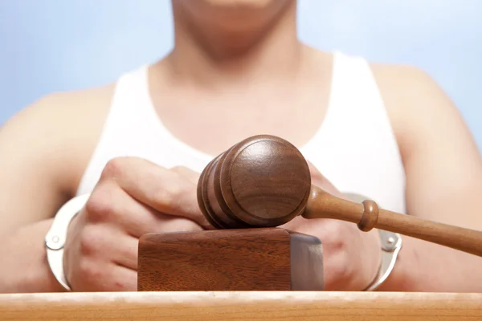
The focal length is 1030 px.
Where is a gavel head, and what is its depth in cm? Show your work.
Position in the image: (255, 184)
Edges: (198, 203), (308, 167)
Apparent span = sqrt((308 - 198)^2 + (203 - 167)^2) = 116 px
Physical span ≈ 7.2 cm
Distance from the camera = focal length * physical span / apparent span = 1030 * 7.2 / 116 = 63.9 cm
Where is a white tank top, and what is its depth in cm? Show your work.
Position in the image: (330, 148)
Edges: (104, 129), (395, 141)
Apparent span = sqrt((395 - 104)^2 + (141 - 129)^2) = 291 px
Physical span ≈ 29.8 cm
Distance from the camera = focal length * physical span / apparent span = 1030 * 29.8 / 291 = 105.5 cm
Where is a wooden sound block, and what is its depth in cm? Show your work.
Position in the image: (229, 260)
Edges: (139, 262), (322, 260)
Apparent span = sqrt((322 - 139)^2 + (262 - 260)^2) = 183 px
Physical span ≈ 11.4 cm
Distance from the camera = focal length * physical span / apparent span = 1030 * 11.4 / 183 = 64.2 cm
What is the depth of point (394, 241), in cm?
85.9
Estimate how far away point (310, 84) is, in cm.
109.6
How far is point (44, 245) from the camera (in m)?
0.884
